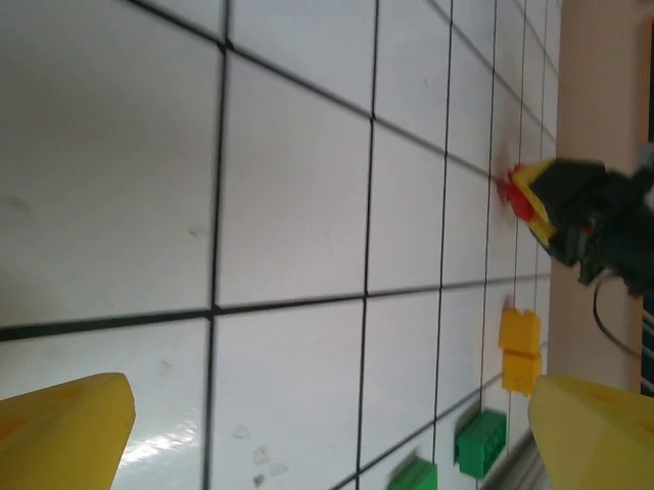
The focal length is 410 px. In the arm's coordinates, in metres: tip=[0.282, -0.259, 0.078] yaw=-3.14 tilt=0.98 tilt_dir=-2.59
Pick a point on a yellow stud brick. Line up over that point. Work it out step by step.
Yellow stud brick: pixel (518, 327)
Spot straight below the gripper: (169, 346)
Error right in the image ≈ 0.369 m
Error up in the image ≈ -0.050 m, after correcting for the viewing angle (in raw pixels, the point is above the landing spot)
Image right, in the arm's axes = (cos(yaw), sin(yaw)) = (cos(-3.14), sin(-3.14)) = (-1.000, -0.002)
Image up, in the arm's axes = (-sin(yaw), cos(yaw)) = (0.002, -1.000)
Move = error right · image right + error up · image up = 0.369 · (-1.000, -0.002) + (-0.050) · (0.002, -1.000) = (-0.369, 0.049) m
Goal = tip + move = (0.282, -0.259) + (-0.369, 0.049) = (-0.087, -0.210) m
Length of the move = √((-0.369)² + 0.049²) = 0.372 m
Lined up before the move (within 0.02 m)? 0.372 ≥ 0.02, so no
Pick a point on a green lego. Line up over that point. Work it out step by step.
Green lego: pixel (482, 438)
Spot straight below the gripper: (169, 346)
Error right in the image ≈ 0.261 m
Error up in the image ≈ -0.123 m
Image right, in the arm's axes = (cos(yaw), sin(yaw)) = (cos(-3.14), sin(-3.14)) = (-1.000, -0.002)
Image up, in the arm's axes = (-sin(yaw), cos(yaw)) = (0.002, -1.000)
Move = error right · image right + error up · image up = 0.261 · (-1.000, -0.002) + (-0.123) · (0.002, -1.000) = (-0.261, 0.122) m
Goal = tip + move = (0.282, -0.259) + (-0.261, 0.122) = (0.021, -0.137) m
Length of the move = √((-0.261)² + 0.122²) = 0.288 m
Lined up before the move (within 0.02 m)? 0.288 ≥ 0.02, so no
